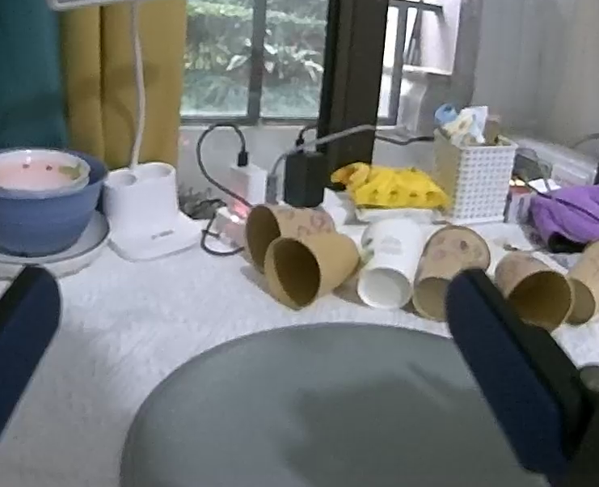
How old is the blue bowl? Can't tell from the photo.
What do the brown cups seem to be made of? They seem to be made of paper or thin cardboard.
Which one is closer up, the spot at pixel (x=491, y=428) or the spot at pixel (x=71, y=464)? the spot at pixel (x=71, y=464)
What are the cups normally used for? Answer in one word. Drinking
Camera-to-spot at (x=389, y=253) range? roughly 0.475 m
